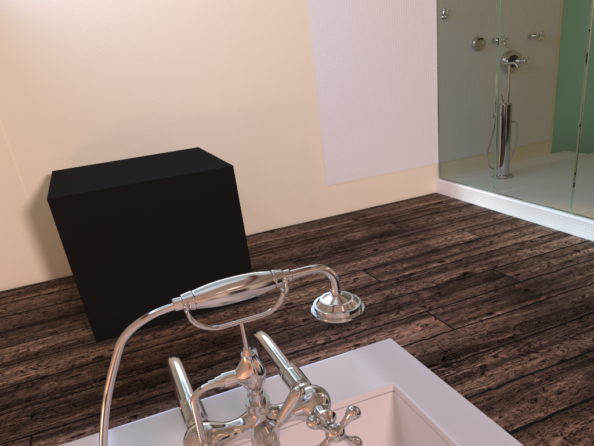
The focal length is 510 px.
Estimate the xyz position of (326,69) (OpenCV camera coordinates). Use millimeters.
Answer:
(220, -1280, 3781)

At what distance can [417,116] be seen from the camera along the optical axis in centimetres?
419

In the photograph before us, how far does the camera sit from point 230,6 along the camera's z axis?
11.2 ft

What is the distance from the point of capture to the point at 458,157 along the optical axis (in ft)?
13.6

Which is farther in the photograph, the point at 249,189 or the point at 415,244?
the point at 249,189

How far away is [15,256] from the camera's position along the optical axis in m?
3.36

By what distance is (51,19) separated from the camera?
9.98 ft

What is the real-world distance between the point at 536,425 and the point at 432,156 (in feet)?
9.71

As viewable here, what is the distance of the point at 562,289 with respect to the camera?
263cm

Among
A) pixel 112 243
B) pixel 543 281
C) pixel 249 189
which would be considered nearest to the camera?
pixel 112 243

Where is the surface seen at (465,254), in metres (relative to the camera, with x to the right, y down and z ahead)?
(1.04, 0.06, 3.18)

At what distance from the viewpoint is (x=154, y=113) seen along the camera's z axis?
11.2 ft

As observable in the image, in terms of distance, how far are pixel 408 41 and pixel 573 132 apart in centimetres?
147

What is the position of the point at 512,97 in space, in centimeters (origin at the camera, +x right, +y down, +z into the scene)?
(146, -99, 349)

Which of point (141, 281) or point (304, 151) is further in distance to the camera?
point (304, 151)

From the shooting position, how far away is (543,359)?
2.10 metres

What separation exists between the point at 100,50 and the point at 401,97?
7.35 ft

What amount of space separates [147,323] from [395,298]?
4.31ft

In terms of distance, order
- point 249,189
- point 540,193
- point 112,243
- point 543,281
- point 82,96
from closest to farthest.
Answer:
point 112,243 → point 543,281 → point 82,96 → point 540,193 → point 249,189

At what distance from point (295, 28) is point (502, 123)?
63.1 inches

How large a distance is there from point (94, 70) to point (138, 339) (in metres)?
1.73

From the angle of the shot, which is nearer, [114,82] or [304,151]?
[114,82]

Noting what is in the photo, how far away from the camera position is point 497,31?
11.4ft
